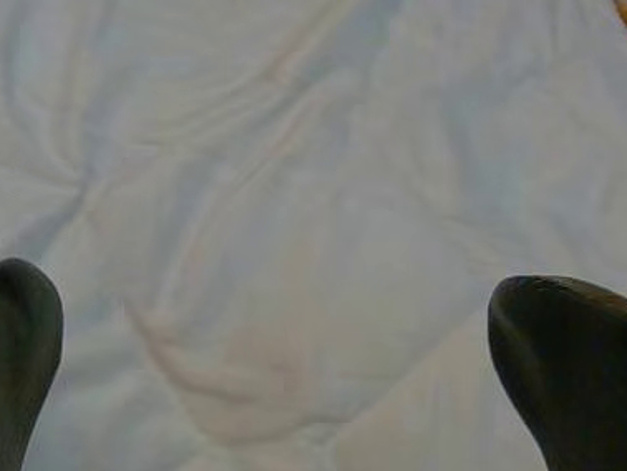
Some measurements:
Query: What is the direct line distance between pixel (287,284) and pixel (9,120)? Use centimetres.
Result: 10.4
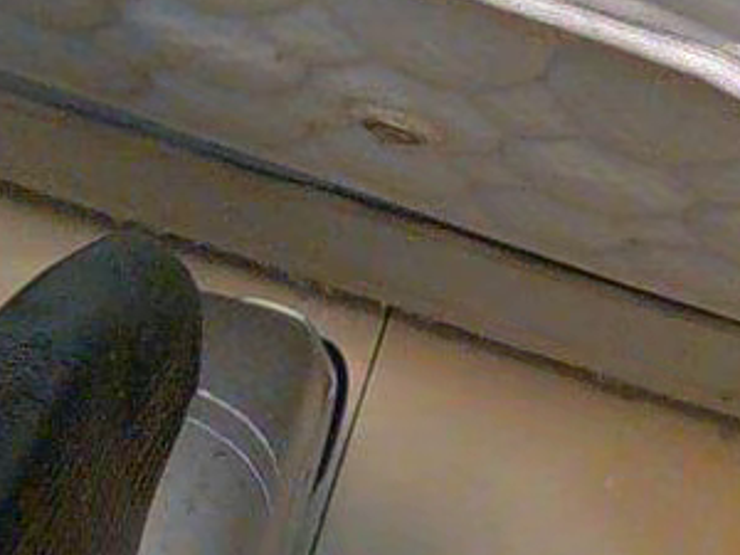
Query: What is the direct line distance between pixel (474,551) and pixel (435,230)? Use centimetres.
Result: 28.0
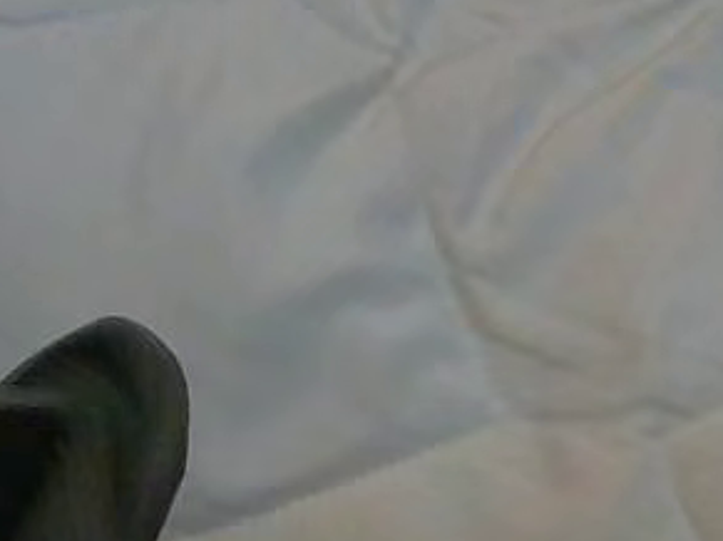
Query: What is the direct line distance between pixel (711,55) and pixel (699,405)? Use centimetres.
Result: 10.0
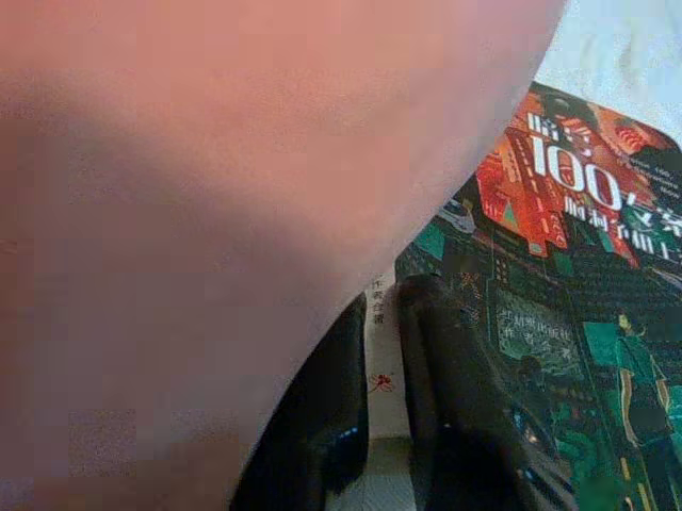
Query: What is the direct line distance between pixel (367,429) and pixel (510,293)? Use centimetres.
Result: 7.6
